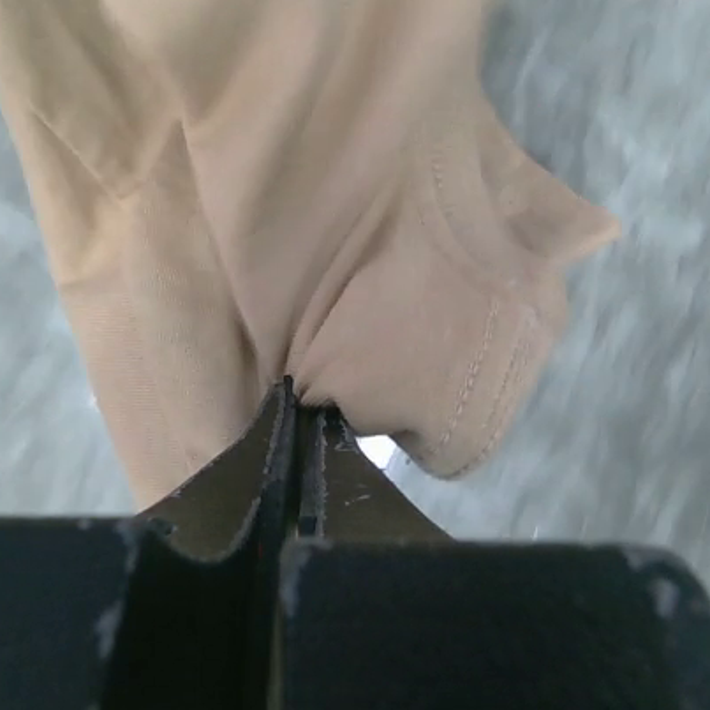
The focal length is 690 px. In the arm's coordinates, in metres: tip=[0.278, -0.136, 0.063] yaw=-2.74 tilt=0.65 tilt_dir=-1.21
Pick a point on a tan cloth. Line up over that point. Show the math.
Tan cloth: pixel (279, 178)
Spot straight below the gripper: (312, 342)
Offset right in the picture ≈ -0.007 m
Offset up in the picture ≈ 0.047 m
Picture right, in the arm's axes = (cos(yaw), sin(yaw)) = (cos(-2.74), sin(-2.74)) = (-0.920, -0.391)
Picture up, in the arm's axes = (-sin(yaw), cos(yaw)) = (0.391, -0.920)
Move = offset right · picture right + offset up · picture up = -0.007 · (-0.920, -0.391) + 0.047 · (0.391, -0.920) = (0.025, -0.041) m
Goal = tip + move = (0.278, -0.136) + (0.025, -0.041) = (0.303, -0.177) m
Length of the move = √(0.025² + (-0.041)²) = 0.048 m
Lined up before the move (within 0.02 m)? 0.048 ≥ 0.02, so no
